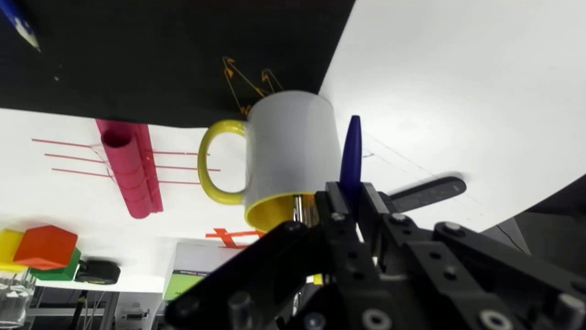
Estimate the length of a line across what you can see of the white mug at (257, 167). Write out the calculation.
True size ≈ 11.3 cm
Opposite edges: (203, 189), (337, 136)
Size in pixels = sqrt((337 - 203)^2 + (189 - 136)^2) = 144 px
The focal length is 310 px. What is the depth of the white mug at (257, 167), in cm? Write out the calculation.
Distance = focal length * true size / size in pixels = 310 * 11.3 / 144 = 24.3 cm
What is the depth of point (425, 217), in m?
0.492
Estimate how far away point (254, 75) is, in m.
0.244
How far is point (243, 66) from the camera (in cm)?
23.6
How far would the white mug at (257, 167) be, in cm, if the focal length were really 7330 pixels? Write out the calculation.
Distance = focal length * true size / size in pixels = 7330 * 11.3 / 144 = 575.2 cm
